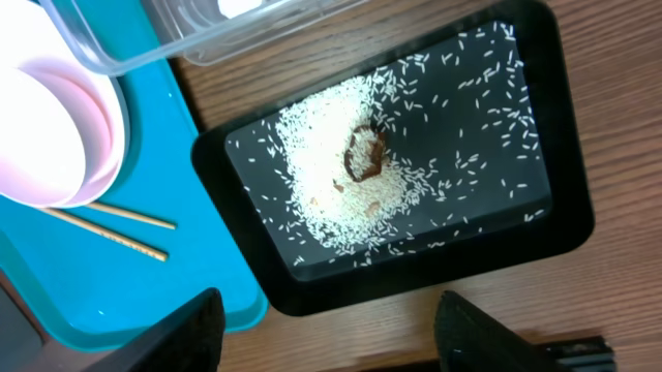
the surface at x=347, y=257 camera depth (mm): 326
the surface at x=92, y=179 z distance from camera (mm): 301
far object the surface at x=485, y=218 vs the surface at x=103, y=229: surface at x=103, y=229
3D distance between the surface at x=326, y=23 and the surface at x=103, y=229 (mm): 309
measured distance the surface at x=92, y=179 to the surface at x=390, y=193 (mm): 268
